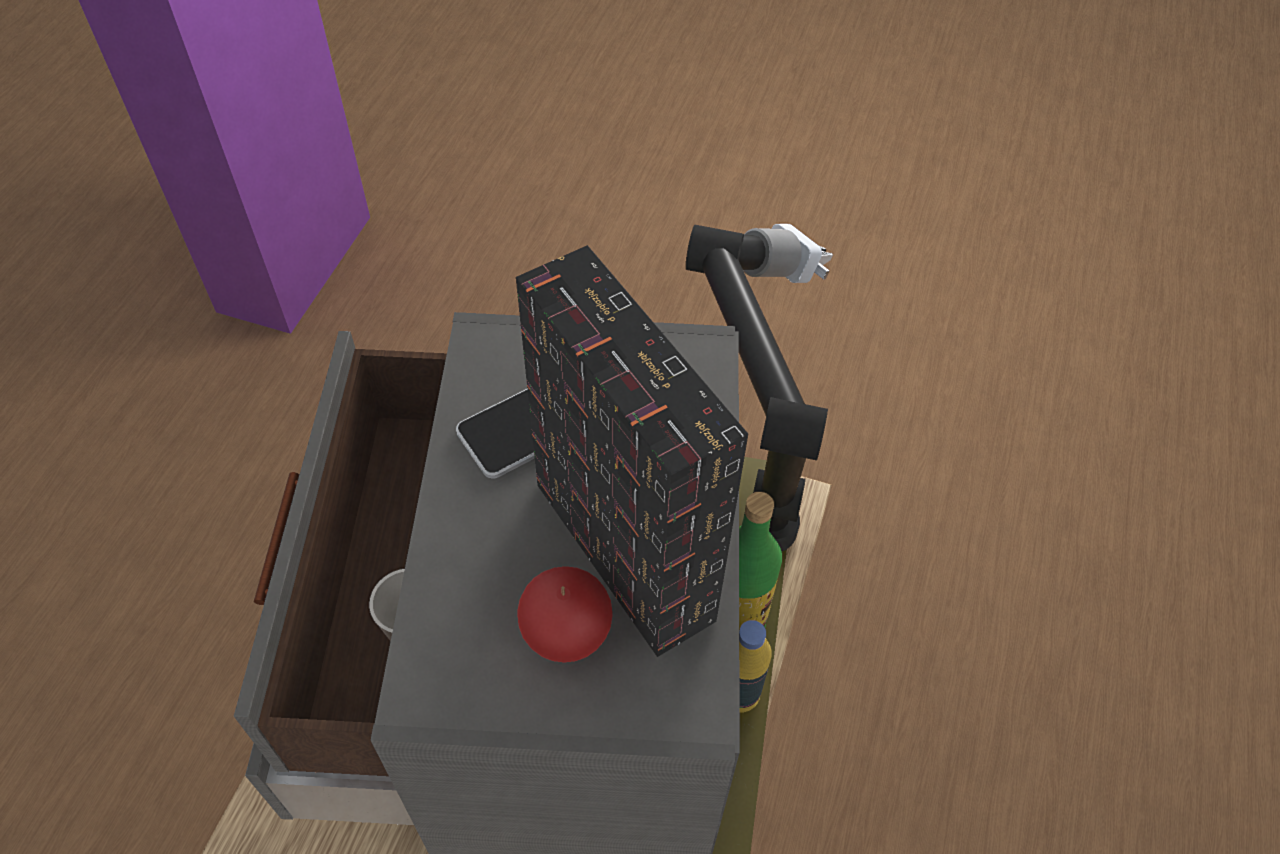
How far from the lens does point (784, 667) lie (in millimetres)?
2305

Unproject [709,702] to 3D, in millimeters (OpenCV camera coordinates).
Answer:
(56, 221, 888)

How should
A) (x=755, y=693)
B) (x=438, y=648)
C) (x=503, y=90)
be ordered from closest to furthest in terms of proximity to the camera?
(x=438, y=648) → (x=755, y=693) → (x=503, y=90)

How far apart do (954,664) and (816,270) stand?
3.860 feet

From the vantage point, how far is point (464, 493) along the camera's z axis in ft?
3.27

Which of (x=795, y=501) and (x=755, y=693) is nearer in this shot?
(x=755, y=693)

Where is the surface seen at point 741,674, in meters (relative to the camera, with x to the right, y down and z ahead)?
(0.117, 0.286, 1.281)

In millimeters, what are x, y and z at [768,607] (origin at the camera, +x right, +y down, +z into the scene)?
(157, 220, 1352)

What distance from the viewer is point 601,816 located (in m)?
1.00

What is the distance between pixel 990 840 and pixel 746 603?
112.6 cm

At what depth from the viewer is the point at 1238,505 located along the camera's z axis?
2558mm

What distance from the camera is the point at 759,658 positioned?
4.157 ft

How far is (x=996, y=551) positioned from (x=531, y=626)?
6.040 feet

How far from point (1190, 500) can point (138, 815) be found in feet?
7.69

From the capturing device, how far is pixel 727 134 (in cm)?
327.7

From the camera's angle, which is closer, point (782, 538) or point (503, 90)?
point (782, 538)

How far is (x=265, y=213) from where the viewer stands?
253.6 cm

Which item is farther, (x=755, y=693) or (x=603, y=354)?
(x=755, y=693)

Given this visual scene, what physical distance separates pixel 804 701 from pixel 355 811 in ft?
4.37

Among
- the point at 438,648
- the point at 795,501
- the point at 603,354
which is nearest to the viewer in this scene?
the point at 603,354

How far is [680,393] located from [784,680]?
5.517 ft

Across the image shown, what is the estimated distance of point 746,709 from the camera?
136.9 cm

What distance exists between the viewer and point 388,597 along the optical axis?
1.04 m
